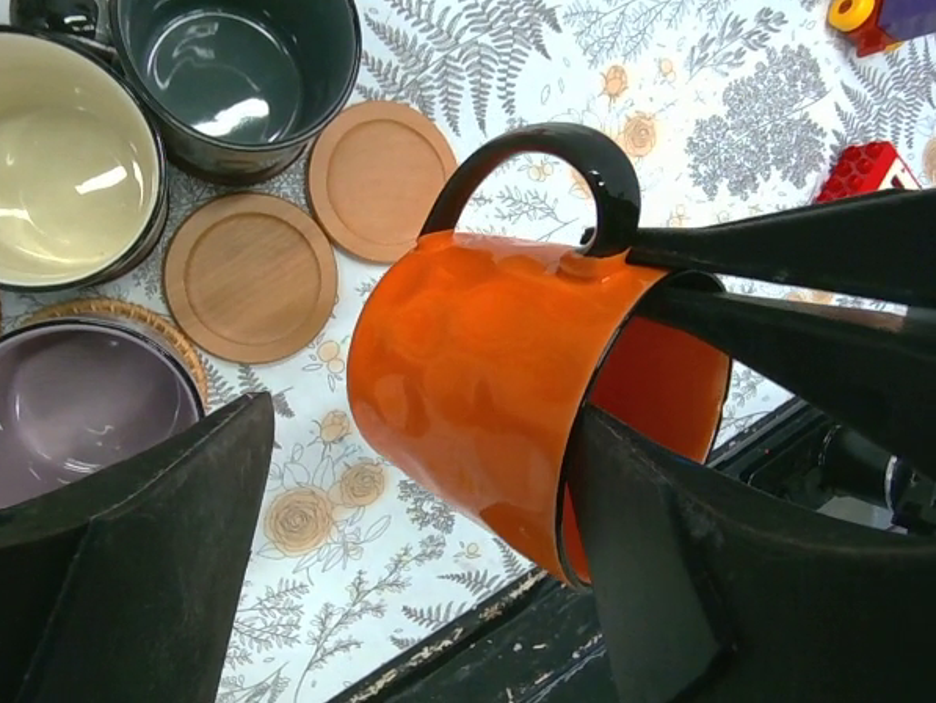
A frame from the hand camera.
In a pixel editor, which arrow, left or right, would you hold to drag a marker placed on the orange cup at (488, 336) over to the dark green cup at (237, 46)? left
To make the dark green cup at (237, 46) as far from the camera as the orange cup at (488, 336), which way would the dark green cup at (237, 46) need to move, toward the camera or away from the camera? toward the camera
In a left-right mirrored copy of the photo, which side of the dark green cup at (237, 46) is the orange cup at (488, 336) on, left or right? left
